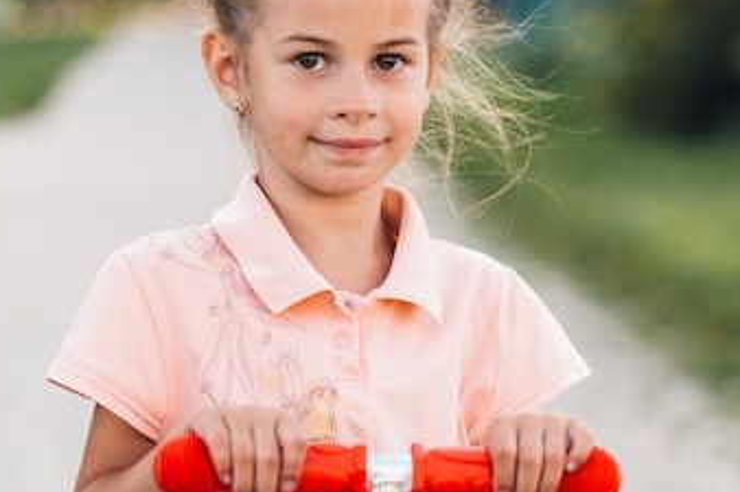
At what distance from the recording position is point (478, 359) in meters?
2.49

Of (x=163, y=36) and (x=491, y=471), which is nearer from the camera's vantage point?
(x=491, y=471)

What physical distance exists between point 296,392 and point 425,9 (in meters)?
0.42

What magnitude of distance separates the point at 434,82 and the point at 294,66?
214 millimetres

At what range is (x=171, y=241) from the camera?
2.45 metres

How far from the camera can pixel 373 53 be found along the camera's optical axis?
234 cm

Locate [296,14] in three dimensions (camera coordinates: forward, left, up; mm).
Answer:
(2334, 74, 234)

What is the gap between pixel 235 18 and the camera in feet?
7.92

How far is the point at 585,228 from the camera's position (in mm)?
12938

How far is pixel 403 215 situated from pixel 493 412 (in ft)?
0.77

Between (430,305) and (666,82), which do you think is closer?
(430,305)

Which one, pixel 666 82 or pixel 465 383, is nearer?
pixel 465 383

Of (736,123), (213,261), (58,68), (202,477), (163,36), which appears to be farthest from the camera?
(163,36)

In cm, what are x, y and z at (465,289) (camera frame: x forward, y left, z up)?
(249, -10, -5)

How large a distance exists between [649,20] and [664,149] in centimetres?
168

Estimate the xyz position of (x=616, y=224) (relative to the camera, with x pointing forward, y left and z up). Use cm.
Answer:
(1261, -134, 12)

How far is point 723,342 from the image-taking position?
31.2 ft

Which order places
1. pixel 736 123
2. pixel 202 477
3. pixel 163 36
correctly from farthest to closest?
1. pixel 163 36
2. pixel 736 123
3. pixel 202 477

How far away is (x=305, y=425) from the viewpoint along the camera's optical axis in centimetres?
235

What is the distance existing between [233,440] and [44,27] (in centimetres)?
5703

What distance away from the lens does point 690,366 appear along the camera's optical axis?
8.95 metres

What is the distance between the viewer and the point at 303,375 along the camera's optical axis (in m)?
2.37

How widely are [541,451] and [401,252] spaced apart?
397 mm
